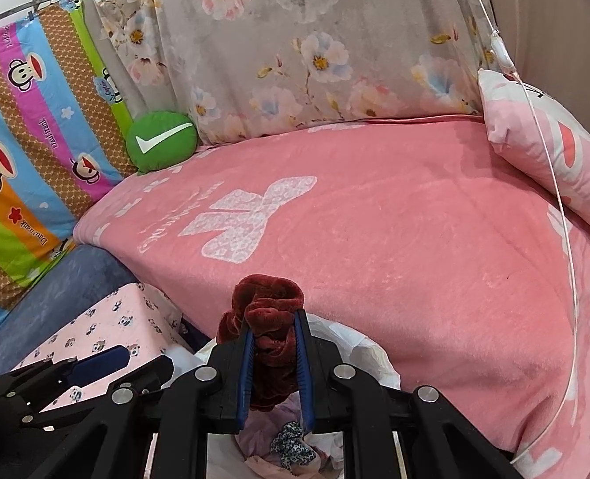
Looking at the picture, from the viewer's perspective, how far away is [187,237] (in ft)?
1.634

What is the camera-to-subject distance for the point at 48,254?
0.779 metres

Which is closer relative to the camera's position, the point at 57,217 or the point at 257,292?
the point at 257,292

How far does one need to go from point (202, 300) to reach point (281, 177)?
319 millimetres

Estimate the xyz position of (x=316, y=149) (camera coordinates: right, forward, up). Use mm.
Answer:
(57, 690, 235)

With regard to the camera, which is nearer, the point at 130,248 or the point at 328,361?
the point at 328,361

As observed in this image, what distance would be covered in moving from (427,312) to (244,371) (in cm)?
23.7

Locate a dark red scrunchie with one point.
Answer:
(267, 307)

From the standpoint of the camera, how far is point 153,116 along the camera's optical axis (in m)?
1.078

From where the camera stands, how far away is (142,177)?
1.078 meters

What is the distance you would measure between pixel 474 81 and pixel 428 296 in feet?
2.098

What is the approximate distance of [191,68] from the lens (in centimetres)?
87.2

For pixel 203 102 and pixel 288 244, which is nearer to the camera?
pixel 288 244

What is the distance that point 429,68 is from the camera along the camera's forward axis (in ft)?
1.871

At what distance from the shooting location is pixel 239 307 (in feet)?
0.371

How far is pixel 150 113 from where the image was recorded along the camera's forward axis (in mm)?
1083

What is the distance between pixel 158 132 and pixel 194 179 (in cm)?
50.0

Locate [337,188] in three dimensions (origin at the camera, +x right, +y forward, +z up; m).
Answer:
(0.079, 0.495, 0.095)
